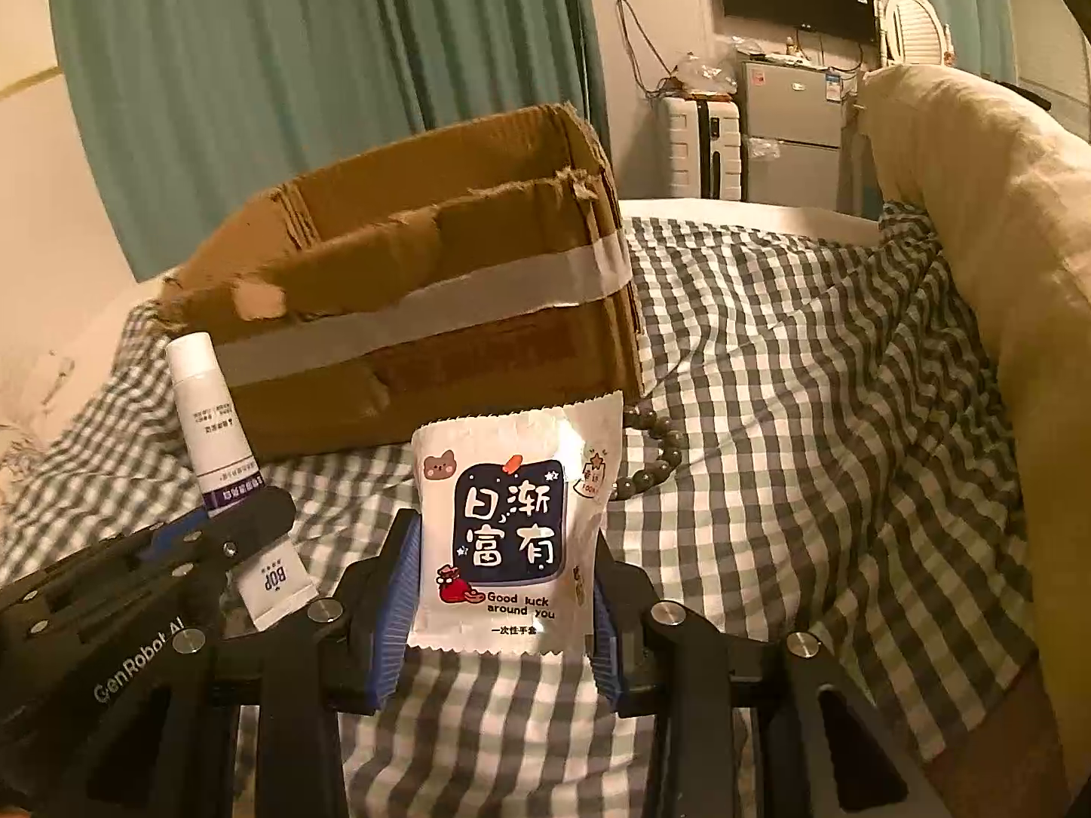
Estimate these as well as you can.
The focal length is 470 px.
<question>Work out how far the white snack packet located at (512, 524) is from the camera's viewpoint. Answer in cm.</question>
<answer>11.0 cm.</answer>
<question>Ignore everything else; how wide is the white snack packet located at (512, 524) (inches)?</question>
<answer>1.8 in.</answer>
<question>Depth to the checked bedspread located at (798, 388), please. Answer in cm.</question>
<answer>24.3 cm.</answer>
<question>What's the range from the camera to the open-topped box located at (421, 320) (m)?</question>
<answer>0.222 m.</answer>
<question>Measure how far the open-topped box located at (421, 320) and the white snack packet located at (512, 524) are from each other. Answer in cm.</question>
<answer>13.8 cm.</answer>
